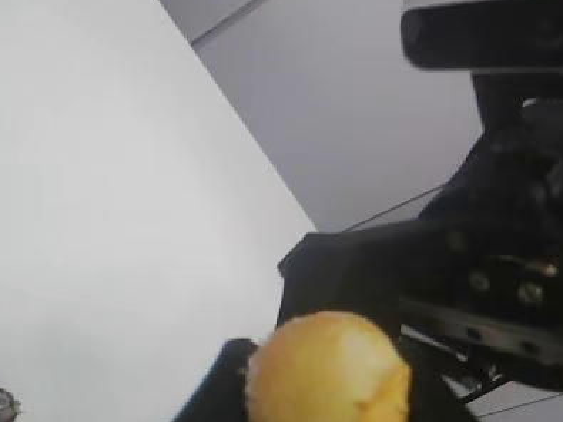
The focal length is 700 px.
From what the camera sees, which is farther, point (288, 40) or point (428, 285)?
point (288, 40)

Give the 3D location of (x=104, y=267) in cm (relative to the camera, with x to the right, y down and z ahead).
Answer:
(-13.7, 4.4, 54.9)

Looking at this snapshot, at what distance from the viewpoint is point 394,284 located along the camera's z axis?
19.4cm

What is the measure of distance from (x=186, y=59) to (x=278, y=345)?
0.70 metres

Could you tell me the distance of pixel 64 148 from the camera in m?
0.57

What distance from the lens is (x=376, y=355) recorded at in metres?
0.10

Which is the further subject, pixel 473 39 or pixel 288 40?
pixel 288 40

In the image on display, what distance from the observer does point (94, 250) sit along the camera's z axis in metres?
0.55

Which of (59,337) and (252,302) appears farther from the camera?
(252,302)

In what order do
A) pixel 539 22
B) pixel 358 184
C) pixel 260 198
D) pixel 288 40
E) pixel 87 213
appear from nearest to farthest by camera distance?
pixel 539 22 < pixel 87 213 < pixel 260 198 < pixel 288 40 < pixel 358 184

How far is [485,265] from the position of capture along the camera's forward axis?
181 mm

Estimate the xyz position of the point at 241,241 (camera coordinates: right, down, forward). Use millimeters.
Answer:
(-40, 31, 710)

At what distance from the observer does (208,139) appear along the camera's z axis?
2.424ft

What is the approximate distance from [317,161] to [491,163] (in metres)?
0.78

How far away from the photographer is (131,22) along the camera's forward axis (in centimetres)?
71.4

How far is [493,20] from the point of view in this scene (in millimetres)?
164

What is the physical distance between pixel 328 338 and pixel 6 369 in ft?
1.32

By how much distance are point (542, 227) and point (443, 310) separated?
0.04 meters

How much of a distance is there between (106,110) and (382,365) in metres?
0.57

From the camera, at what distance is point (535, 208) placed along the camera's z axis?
174mm

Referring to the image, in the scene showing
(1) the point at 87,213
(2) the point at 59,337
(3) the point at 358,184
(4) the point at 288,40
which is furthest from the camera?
(3) the point at 358,184

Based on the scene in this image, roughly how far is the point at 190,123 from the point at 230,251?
0.465 feet

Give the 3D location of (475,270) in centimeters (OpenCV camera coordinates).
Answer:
(5.1, 1.6, 18.3)
